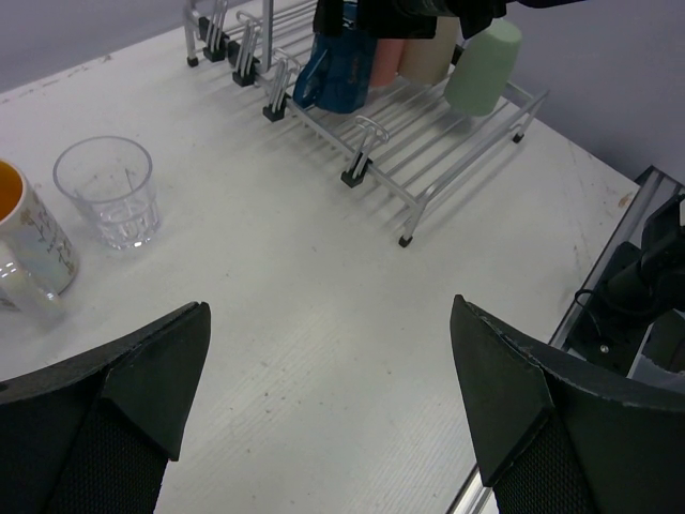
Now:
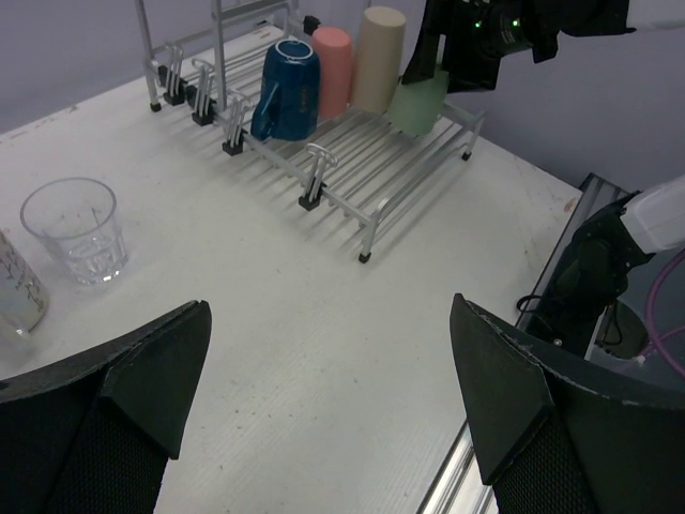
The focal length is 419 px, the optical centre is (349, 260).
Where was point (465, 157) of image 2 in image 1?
[516, 140]
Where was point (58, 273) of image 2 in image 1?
[89, 235]
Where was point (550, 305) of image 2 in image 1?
[600, 307]
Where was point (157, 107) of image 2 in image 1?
[194, 62]
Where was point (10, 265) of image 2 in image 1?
[42, 226]
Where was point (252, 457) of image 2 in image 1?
[279, 444]
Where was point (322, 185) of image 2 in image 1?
[368, 162]
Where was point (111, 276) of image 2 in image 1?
[142, 242]
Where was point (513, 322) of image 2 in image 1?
[556, 323]
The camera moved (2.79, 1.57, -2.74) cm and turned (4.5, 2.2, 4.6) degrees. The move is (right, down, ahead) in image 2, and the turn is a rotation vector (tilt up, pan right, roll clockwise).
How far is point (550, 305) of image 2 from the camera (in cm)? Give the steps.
Match in image 1: (600, 307)
Lens distortion: small
With the camera's turn undone = (600, 307) rotated by (-4.5, -2.2, -4.6) degrees = (585, 320)
Parallax in x = 585 - 550 = 35 px
Pixels from centre = 585 - 349 = 236 px
Depth = (focal length * move right - pixels from centre * move ahead) / parallax = (419 * 2.79 - 236 * (-2.74)) / 35 = (1169.01 - (-646.64)) / 35 = 1815.65 / 35 = 51.9 cm
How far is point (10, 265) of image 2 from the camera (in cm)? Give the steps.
Match in image 1: (42, 226)
Lens distortion: small
With the camera's turn undone = (42, 226) rotated by (-4.5, -2.2, -4.6) degrees = (16, 285)
Parallax in y = 285 - 265 = 20 px
Pixels from centre = 285 - 260 = 25 px
Depth = (focal length * move down - pixels from centre * move ahead) / parallax = (419 * 1.57 - 25 * (-2.74)) / 20 = (657.83 - (-68.5)) / 20 = 726.33 / 20 = 36.3 cm
